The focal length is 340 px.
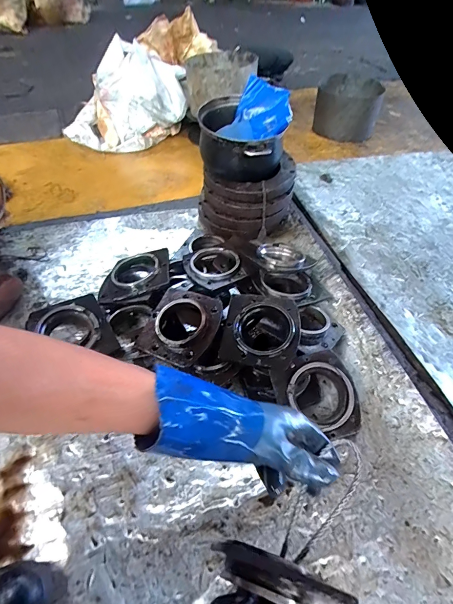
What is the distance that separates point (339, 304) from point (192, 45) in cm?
114.0

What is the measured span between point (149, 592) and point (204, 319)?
41.3 centimetres

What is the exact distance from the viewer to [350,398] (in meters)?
0.603

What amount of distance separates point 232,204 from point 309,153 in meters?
0.629

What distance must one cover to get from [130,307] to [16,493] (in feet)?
1.239

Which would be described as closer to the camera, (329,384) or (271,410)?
(271,410)

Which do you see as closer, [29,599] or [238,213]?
[29,599]

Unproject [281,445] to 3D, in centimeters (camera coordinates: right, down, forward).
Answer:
(5.4, 14.0, 33.5)

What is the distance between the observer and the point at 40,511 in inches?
20.42

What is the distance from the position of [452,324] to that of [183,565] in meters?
0.742

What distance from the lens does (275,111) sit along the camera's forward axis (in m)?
0.831

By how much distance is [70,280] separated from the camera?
813mm

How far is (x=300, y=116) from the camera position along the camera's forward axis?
1.468 m

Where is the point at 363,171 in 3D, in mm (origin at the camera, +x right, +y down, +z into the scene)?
(466, -442, 1165)

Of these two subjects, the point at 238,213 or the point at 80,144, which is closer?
the point at 238,213

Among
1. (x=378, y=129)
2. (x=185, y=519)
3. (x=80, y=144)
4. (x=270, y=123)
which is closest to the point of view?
(x=185, y=519)

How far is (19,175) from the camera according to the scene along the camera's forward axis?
3.410 feet

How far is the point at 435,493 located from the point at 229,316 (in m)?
0.450

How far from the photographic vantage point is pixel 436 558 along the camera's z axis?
0.495 metres

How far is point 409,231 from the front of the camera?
99.4 centimetres

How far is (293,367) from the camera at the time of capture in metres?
0.633

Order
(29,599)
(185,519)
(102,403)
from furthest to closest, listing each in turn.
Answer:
(185,519) → (29,599) → (102,403)

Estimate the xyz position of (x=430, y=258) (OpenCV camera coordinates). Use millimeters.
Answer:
(558, -118, 938)
